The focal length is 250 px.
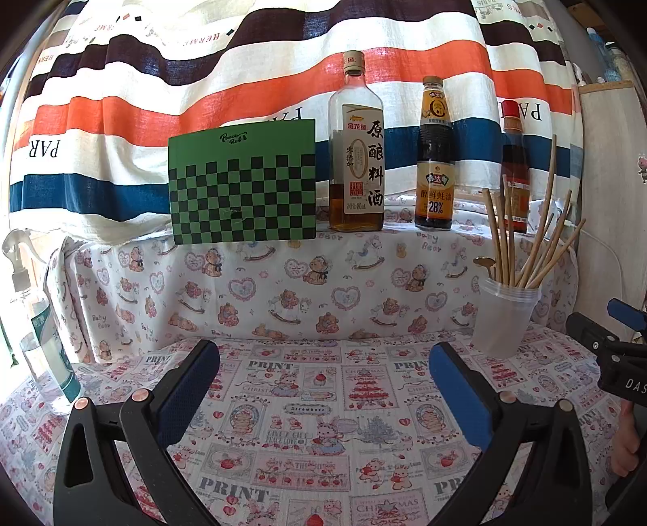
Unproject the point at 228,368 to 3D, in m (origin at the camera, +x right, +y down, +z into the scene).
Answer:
(-0.111, 0.116, 0.265)

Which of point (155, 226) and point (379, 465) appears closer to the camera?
point (379, 465)

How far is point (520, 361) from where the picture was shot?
0.24 meters

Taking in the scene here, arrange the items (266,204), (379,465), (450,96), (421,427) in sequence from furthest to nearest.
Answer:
(450,96), (266,204), (421,427), (379,465)

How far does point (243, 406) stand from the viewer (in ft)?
0.69

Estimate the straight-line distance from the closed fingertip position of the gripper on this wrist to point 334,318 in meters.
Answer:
0.19

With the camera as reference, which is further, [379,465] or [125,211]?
[125,211]

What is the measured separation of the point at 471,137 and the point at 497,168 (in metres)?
0.06

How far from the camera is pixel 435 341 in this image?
315 mm

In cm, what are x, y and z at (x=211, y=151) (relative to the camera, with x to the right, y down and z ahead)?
(-12.0, -12.9, 22.7)

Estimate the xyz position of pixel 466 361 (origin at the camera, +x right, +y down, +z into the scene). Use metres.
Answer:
(0.183, 0.116, 0.262)

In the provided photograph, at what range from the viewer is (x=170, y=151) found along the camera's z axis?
223 millimetres

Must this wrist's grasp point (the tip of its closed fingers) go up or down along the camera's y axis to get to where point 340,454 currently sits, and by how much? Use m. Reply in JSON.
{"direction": "down", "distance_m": 0.112}

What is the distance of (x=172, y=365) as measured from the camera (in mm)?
254

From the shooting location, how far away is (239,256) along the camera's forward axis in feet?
0.95

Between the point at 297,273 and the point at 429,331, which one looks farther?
the point at 429,331

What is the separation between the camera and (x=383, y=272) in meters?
0.30

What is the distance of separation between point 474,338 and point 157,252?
0.46 meters

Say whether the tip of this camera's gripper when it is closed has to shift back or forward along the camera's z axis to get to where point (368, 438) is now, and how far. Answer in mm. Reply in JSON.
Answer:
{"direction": "forward", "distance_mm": 44}

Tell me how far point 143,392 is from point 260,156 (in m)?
0.23

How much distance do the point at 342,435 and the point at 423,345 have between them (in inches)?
7.10

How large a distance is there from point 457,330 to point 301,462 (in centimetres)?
29.8

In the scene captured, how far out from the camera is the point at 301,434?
0.591ft

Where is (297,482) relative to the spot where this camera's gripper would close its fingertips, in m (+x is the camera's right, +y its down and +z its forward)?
(-0.018, 0.121, 0.001)

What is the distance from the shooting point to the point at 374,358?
28.8 centimetres

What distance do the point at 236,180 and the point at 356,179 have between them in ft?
0.45

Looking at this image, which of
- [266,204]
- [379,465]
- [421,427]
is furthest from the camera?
[266,204]
